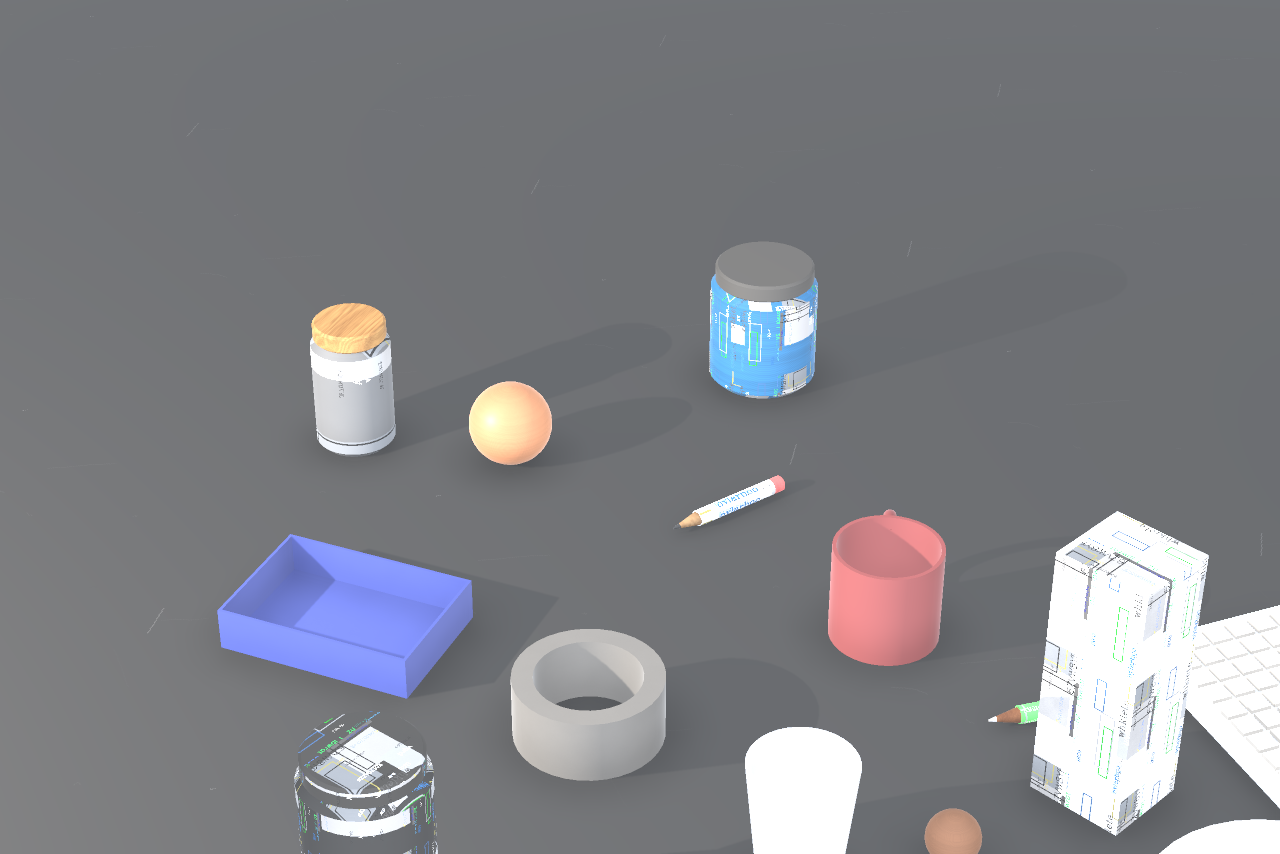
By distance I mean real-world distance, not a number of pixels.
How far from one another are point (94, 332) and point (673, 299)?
0.512 metres

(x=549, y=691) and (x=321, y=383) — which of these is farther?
(x=321, y=383)

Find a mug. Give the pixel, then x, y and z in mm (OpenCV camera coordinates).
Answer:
[884, 604], at (172, 125, 1749)

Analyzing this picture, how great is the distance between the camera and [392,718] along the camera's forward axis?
4.913 ft

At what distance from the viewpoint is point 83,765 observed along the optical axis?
5.523 ft

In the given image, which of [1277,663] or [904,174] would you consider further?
[904,174]

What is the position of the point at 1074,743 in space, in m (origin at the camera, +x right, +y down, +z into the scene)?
(0.283, 0.206, 1.619)

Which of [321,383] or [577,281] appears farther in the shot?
[577,281]

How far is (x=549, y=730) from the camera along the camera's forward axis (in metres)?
1.656

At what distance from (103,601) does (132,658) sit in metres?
0.077

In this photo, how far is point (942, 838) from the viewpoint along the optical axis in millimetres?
1580

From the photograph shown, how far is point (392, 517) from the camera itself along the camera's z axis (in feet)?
6.351

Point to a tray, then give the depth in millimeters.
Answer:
(346, 615), 1822 millimeters

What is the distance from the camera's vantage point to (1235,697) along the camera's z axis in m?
1.725

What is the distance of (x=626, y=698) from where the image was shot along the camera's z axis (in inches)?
68.34

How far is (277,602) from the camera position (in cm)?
183.6

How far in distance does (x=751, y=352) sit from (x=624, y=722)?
49.1cm

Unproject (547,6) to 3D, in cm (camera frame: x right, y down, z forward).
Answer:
(-10.4, -47.3, 279.8)

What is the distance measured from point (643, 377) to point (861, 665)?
16.83 inches
